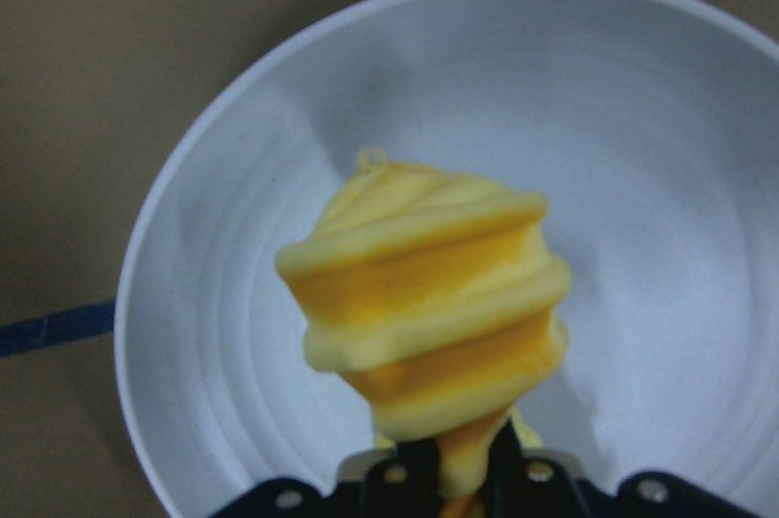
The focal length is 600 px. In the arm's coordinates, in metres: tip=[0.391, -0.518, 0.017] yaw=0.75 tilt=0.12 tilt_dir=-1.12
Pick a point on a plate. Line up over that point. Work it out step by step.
Plate: at (613, 95)
Where the gripper would land: (446, 380)
Gap right in the image ≈ 0.044 m
Gap up in the image ≈ 0.085 m
Image right, in the arm's axes = (cos(yaw), sin(yaw)) = (cos(0.75), sin(0.75)) = (0.732, 0.682)
Image up, in the arm's axes = (-sin(yaw), cos(yaw)) = (-0.682, 0.732)
Move = gap right * image right + gap up * image up = 0.044 * (0.732, 0.682) + 0.085 * (-0.682, 0.732) = (-0.026, 0.092) m
Goal = tip + move = (0.391, -0.518) + (-0.026, 0.092) = (0.365, -0.426) m
Length of the move = sqrt((-0.026)^2 + 0.092^2) = 0.096 m
Already lined up (within 0.02 m)? 0.096 >= 0.02, so no
